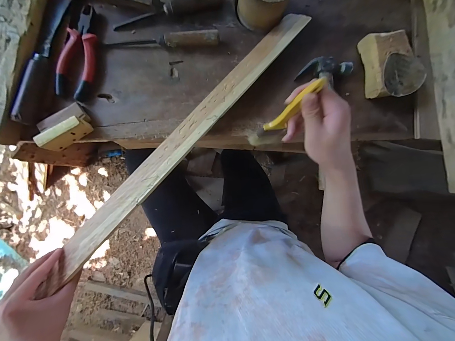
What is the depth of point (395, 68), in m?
0.387
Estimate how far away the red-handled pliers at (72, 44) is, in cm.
37.5
